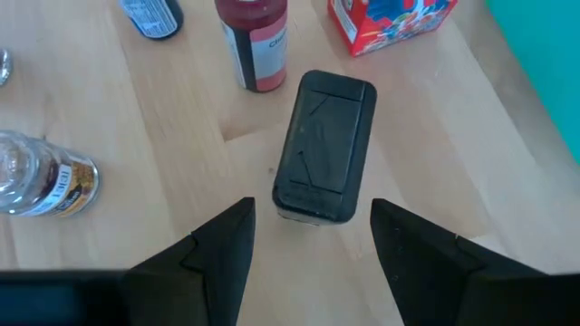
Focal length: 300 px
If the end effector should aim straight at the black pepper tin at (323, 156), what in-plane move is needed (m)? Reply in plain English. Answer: It needs 0.002 m to the right and 0.019 m up.
